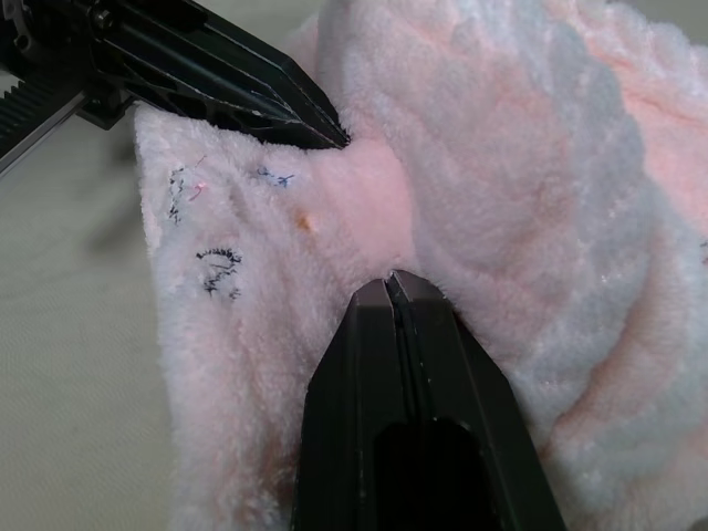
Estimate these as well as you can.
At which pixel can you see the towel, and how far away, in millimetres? 509,177, 70 millimeters
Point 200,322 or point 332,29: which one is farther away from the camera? point 332,29
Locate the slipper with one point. can't see any slipper
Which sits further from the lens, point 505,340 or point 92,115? point 92,115
